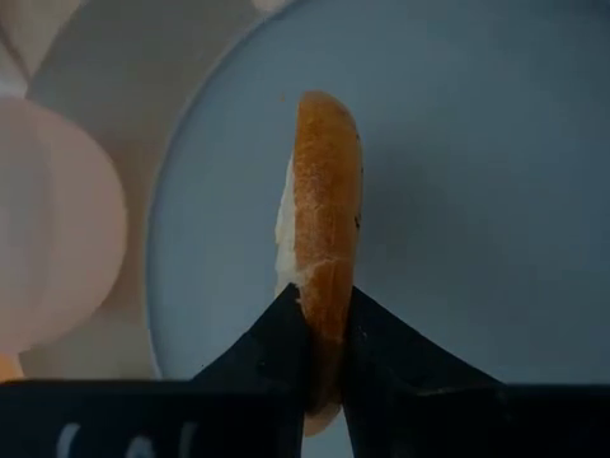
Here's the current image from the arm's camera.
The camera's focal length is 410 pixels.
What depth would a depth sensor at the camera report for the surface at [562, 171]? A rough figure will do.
147 millimetres
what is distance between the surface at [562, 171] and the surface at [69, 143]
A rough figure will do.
255 millimetres
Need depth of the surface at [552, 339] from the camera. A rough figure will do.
147 millimetres
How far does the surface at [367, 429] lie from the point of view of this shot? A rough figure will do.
76 millimetres
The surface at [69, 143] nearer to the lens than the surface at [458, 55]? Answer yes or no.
No
